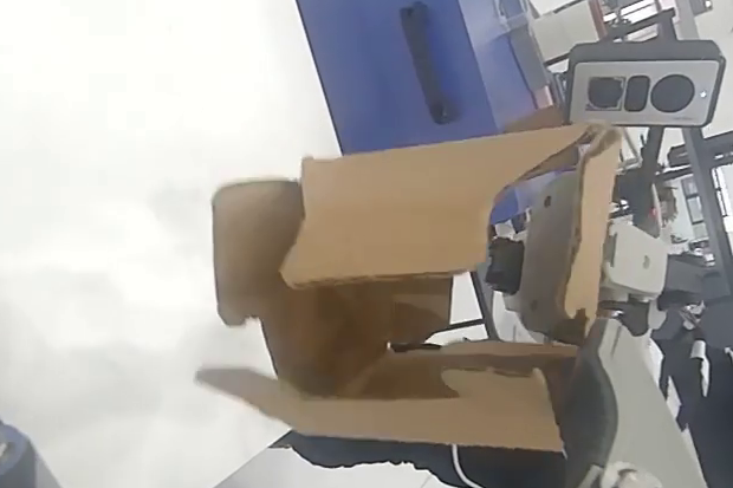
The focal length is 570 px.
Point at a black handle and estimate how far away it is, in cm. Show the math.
Pixel: (415, 15)
Opposite edges: (410, 4), (444, 122)
Apparent size = sqrt((444 - 410)**2 + (122 - 4)**2) = 123 px
Physical size ~ 14.1 cm
Depth = focal length * physical size / apparent size = 570 * 14.1 / 123 = 65.3 cm
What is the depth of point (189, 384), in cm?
38.7
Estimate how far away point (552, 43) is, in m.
1.045
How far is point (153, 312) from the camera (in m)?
0.372
